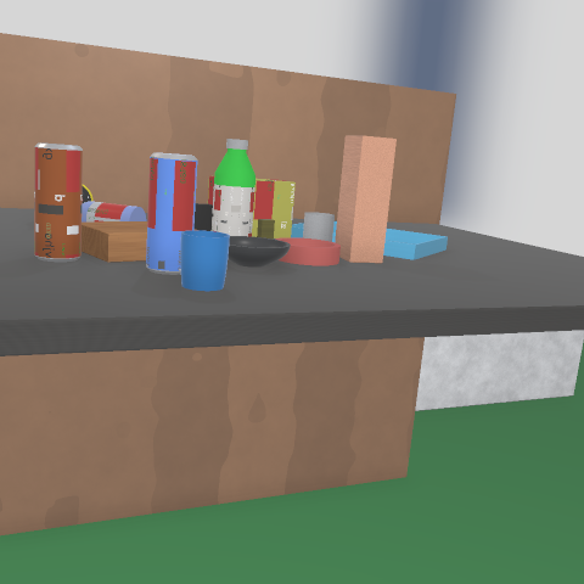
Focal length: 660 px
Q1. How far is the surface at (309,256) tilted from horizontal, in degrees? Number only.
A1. 90

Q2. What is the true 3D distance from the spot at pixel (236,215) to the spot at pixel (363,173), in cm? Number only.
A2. 18.5

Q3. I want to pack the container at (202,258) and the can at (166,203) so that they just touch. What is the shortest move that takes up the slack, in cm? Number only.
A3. 3.4

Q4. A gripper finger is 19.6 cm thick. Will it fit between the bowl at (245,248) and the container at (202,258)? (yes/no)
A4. No.

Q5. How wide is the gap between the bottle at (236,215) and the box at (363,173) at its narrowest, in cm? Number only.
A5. 12.9

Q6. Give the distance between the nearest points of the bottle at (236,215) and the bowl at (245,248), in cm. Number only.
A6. 2.6

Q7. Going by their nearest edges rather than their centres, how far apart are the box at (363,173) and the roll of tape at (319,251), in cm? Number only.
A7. 1.4

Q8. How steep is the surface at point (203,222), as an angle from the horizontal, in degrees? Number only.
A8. 90

